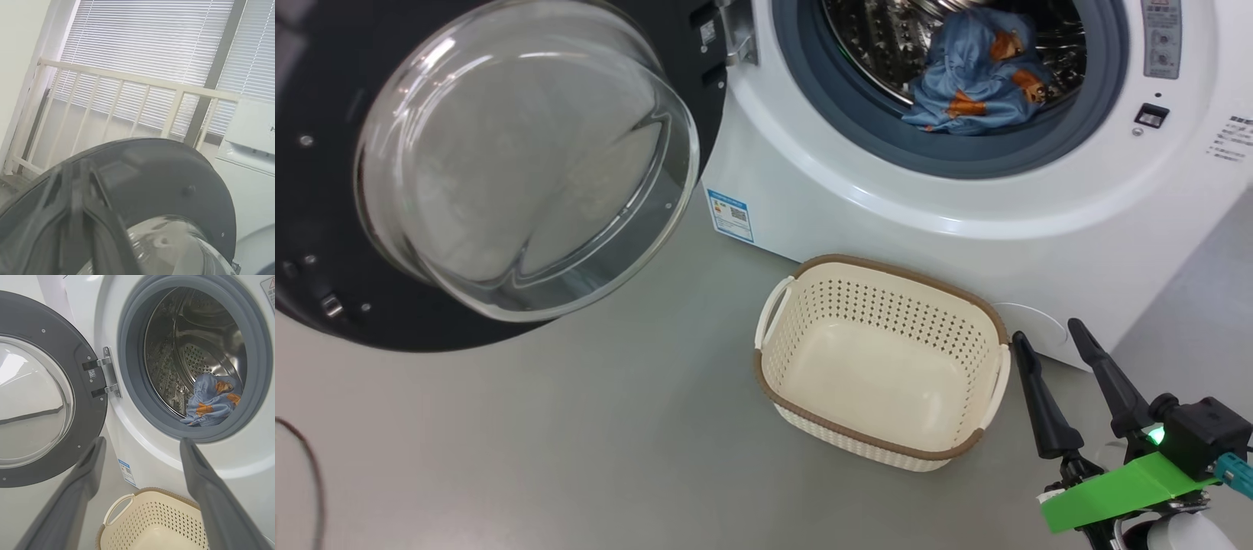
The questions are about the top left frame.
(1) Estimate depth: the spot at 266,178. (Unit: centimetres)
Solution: Depth: 51.6 cm.
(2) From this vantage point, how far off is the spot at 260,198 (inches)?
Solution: Looks like 20.3 in.
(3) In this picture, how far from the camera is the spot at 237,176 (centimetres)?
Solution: That's 53.4 cm.
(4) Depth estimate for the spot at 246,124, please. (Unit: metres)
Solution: Maybe 0.552 m.
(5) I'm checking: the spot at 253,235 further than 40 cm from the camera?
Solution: yep
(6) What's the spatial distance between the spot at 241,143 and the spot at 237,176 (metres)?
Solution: Roughly 0.065 m.
